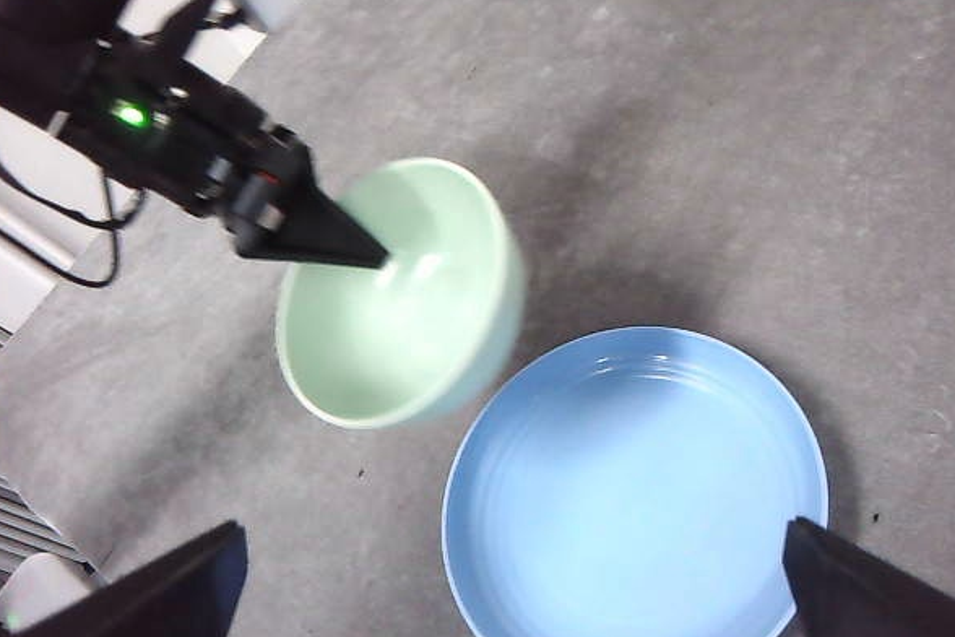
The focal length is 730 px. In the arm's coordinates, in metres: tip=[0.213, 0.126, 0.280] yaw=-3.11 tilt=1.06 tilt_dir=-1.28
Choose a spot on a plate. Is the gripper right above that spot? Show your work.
Plate: at (632, 514)
Spot straight below the gripper: below the image
Error right in the image ~ -0.043 m
Error up in the image ~ 0.116 m
Image right, in the arm's axes = (cos(yaw), sin(yaw)) = (cos(-3.11), sin(-3.11)) = (-1.000, -0.032)
Image up, in the arm's axes = (-sin(yaw), cos(yaw)) = (0.032, -1.000)
Move = error right * image right + error up * image up = -0.043 * (-1.000, -0.032) + 0.116 * (0.032, -1.000) = (0.047, -0.115) m
New position = tip + move = (0.213, 0.126) + (0.047, -0.115) = (0.260, 0.011) m
Length of the move = sqrt(0.047**2 + (-0.115)**2) = 0.124 m
Lined up (within 0.02 m)? 0.124 >= 0.02, so no
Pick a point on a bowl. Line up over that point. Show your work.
Bowl: at (397, 304)
Spot straight below the gripper: below the image
Error right in the image ~ -0.149 m
Error up in the image ~ 0.232 m
Image right, in the arm's axes = (cos(yaw), sin(yaw)) = (cos(-3.11), sin(-3.11)) = (-1.000, -0.032)
Image up, in the arm's axes = (-sin(yaw), cos(yaw)) = (0.032, -1.000)
Move = error right * image right + error up * image up = -0.149 * (-1.000, -0.032) + 0.232 * (0.032, -1.000) = (0.156, -0.227) m
New position = tip + move = (0.213, 0.126) + (0.156, -0.227) = (0.369, -0.101) m
Length of the move = sqrt(0.156**2 + (-0.227)**2) = 0.275 m
Lined up before the move (within 0.02 m)? 0.275 >= 0.02, so no
